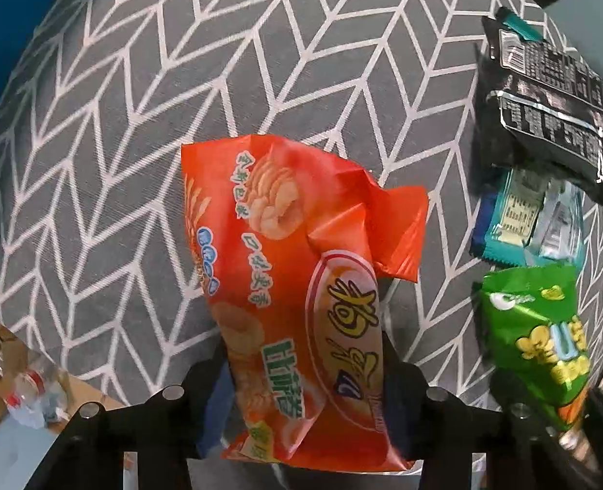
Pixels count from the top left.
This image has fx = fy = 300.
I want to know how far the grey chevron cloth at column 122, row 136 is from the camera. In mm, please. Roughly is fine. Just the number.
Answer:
100
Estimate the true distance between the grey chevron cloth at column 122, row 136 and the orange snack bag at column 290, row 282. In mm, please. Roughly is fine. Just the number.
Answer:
90
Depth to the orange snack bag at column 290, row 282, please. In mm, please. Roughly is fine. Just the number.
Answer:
91
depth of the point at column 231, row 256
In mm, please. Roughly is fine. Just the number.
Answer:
93
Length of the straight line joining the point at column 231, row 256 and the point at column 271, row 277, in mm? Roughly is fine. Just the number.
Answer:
15
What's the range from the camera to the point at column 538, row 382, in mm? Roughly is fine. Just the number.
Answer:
111
